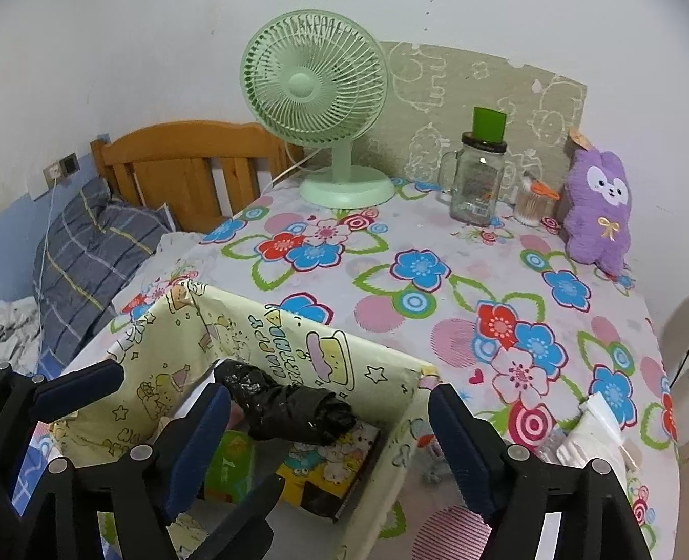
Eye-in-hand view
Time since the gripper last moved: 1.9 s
Q: As seen in the photo, which lies farther from the camera: the green fan at [316, 87] or the yellow packet at [331, 467]?
A: the green fan
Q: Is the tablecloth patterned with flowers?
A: Yes, the tablecloth has a flower pattern.
Q: Which is the far one, pixel [296, 354] or the jar at [477, 185]?
A: the jar at [477, 185]
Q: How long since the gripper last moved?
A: 1.9 seconds
Q: the depth at pixel [146, 88]?
A: 69.3 centimeters
Q: For the log: distance between the yellow packet at [331, 467] and pixel [557, 175]?
A: 60.7 centimeters
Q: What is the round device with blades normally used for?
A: Blowing air to cool people
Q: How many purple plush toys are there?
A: There is one purple plush toy.
